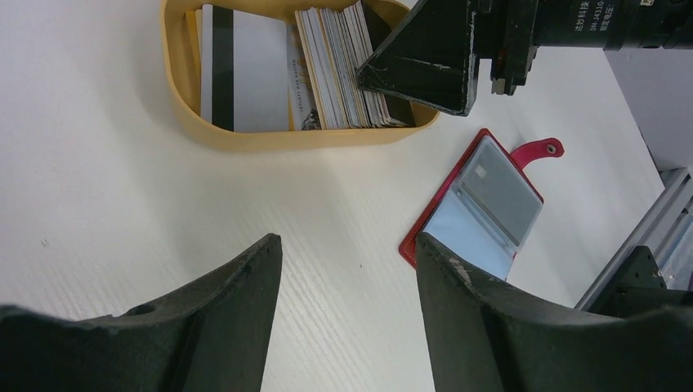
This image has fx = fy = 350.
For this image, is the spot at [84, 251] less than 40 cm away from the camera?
Yes.
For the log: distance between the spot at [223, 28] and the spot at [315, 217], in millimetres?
137 mm.
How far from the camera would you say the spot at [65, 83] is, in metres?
0.196 m.
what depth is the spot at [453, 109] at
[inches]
7.6 in.
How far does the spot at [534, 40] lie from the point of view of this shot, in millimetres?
176 mm.
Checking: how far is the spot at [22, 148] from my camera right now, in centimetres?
18.3 cm.
